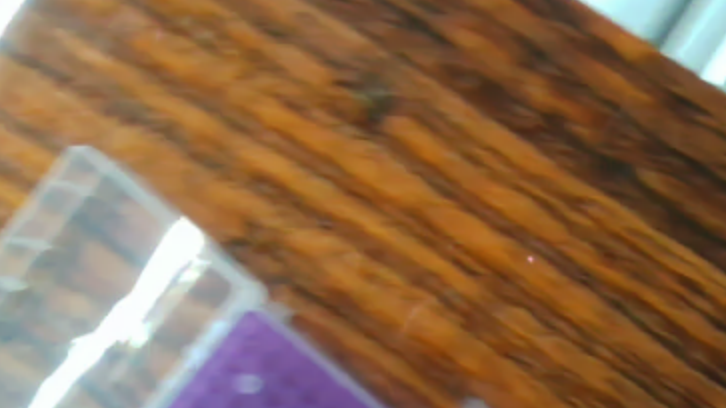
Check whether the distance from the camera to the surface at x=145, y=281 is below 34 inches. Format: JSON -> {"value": true}
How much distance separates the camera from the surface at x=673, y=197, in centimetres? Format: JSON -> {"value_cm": 33.8}
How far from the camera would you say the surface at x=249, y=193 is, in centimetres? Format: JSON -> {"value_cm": 35.6}
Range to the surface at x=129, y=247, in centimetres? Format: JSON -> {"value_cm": 35.8}
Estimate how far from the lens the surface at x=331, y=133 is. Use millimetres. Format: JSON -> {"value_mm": 354}
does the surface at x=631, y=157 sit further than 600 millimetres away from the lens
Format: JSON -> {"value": false}
